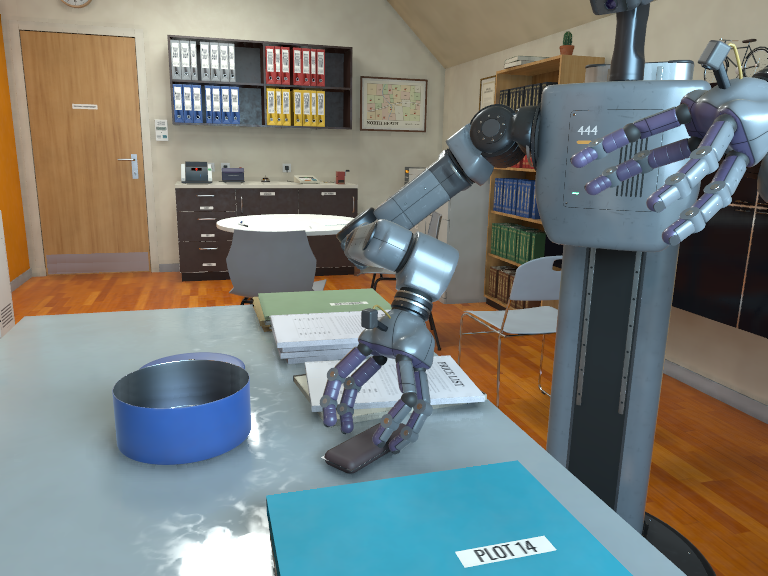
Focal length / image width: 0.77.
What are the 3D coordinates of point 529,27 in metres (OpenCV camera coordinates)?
(1.058, -1.894, 4.356)

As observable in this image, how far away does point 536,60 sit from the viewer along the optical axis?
4.062 meters

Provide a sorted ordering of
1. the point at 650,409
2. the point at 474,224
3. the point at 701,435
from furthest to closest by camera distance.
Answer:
the point at 474,224 > the point at 701,435 > the point at 650,409

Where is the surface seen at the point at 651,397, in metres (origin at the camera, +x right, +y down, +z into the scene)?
(0.594, 0.243, 1.330)

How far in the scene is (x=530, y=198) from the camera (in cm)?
405.3

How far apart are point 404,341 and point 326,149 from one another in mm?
5322

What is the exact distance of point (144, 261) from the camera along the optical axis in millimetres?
5662

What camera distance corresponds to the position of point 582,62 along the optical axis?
3624 mm

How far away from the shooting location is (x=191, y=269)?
5.272 metres

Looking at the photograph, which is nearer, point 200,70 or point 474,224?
point 474,224

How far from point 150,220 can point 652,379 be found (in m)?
5.165

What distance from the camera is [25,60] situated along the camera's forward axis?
504.5 cm

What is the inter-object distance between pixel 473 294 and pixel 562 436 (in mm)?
3356

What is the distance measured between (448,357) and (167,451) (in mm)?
590

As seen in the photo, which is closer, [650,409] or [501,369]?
[650,409]

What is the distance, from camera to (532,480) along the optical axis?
726 millimetres

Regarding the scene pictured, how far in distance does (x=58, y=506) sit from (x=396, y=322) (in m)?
0.486

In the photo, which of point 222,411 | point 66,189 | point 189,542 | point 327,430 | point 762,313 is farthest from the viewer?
point 66,189

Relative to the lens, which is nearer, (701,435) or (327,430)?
(327,430)

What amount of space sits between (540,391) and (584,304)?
177.4 centimetres

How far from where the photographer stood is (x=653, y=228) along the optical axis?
1.081 m

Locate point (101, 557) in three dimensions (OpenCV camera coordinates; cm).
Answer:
(-30.3, 28.9, 64.2)

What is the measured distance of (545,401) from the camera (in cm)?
290.4
